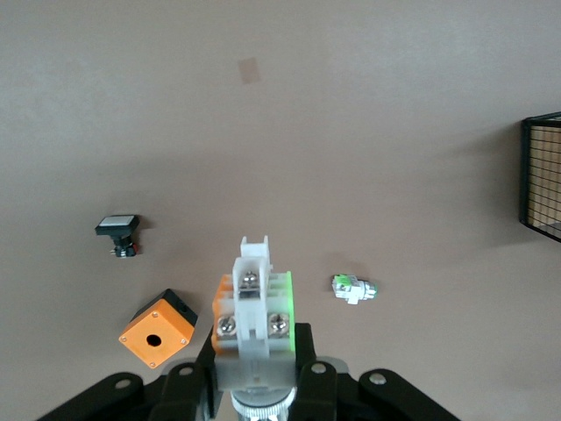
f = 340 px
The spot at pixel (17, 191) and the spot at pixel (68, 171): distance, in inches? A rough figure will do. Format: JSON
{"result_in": 3}
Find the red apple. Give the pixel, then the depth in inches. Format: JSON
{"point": null, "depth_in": null}
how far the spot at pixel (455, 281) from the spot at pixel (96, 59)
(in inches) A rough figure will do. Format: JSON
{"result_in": 24}
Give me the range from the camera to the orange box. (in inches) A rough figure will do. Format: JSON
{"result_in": 19}
